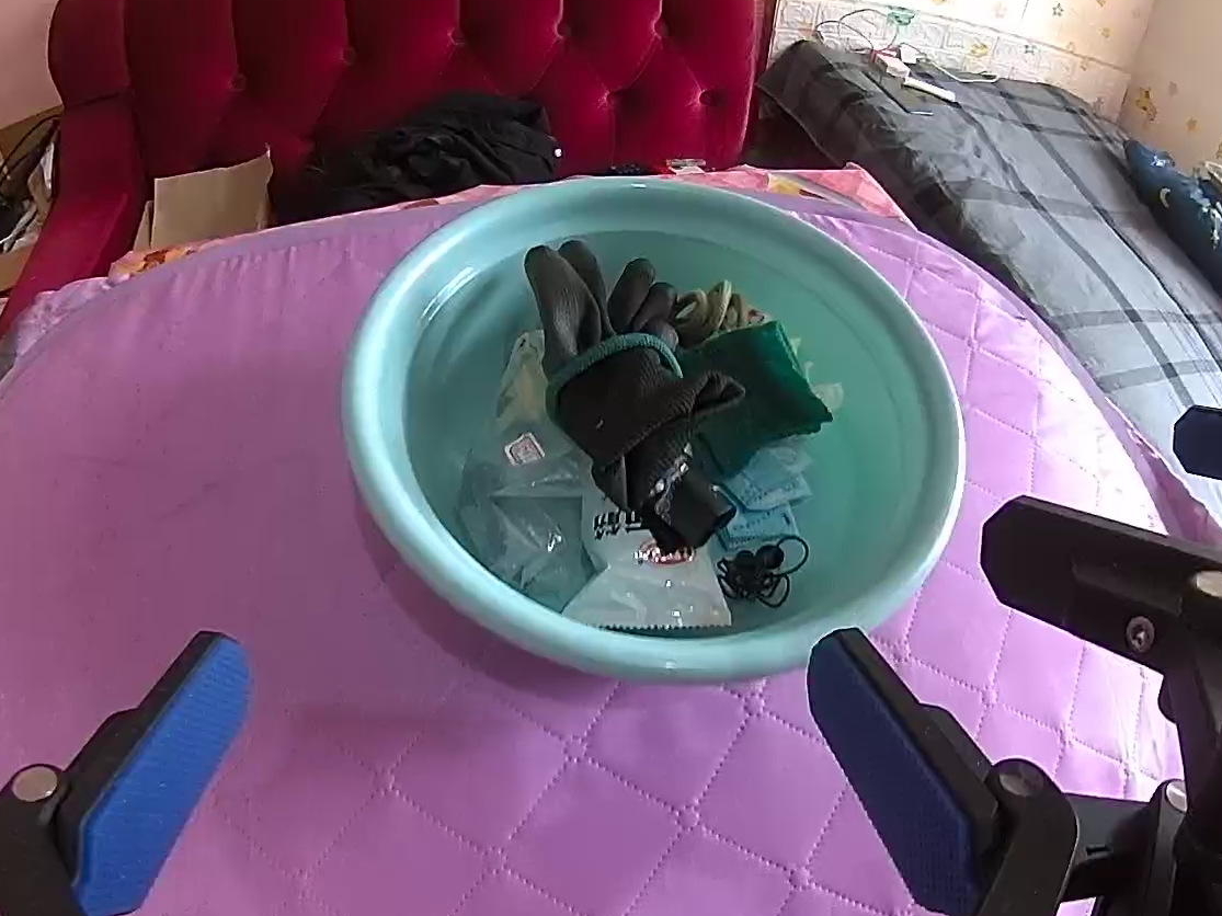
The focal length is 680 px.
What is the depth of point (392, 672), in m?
0.287
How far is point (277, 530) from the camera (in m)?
0.325
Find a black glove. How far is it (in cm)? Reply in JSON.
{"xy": [623, 400], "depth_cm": 24.8}
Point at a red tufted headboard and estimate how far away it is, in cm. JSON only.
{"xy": [294, 38], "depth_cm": 88.1}
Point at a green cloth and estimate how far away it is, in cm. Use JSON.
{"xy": [775, 410], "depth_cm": 30.4}
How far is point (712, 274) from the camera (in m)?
0.355
